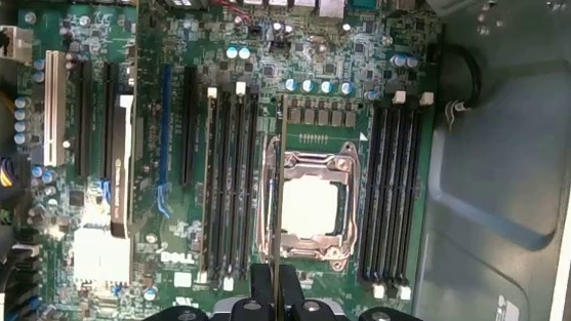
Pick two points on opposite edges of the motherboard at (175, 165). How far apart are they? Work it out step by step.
Real span: about 30.7 cm
Edges: (30, 172), (429, 153)
Span in the image = sqrt((429 - 30)^2 + (172 - 153)^2) = 399 px
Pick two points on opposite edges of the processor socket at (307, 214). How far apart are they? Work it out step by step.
Real span: about 8.2 cm
Edges: (305, 258), (311, 153)
Span in the image = sqrt((311 - 305)^2 + (258 - 153)^2) = 105 px
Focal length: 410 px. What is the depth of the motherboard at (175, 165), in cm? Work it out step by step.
Depth = focal length * real span / span in the image = 410 * 30.7 / 399 = 31.5 cm
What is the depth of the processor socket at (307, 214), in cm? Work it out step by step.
Depth = focal length * real span / span in the image = 410 * 8.2 / 105 = 32.0 cm
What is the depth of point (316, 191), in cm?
30.7
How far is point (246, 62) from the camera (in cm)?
30.5
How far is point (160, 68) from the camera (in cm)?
28.5
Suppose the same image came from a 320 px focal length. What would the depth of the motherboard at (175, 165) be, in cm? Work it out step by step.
Depth = focal length * real span / span in the image = 320 * 30.7 / 399 = 24.6 cm
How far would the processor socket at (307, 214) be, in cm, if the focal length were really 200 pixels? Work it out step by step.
Depth = focal length * real span / span in the image = 200 * 8.2 / 105 = 15.6 cm
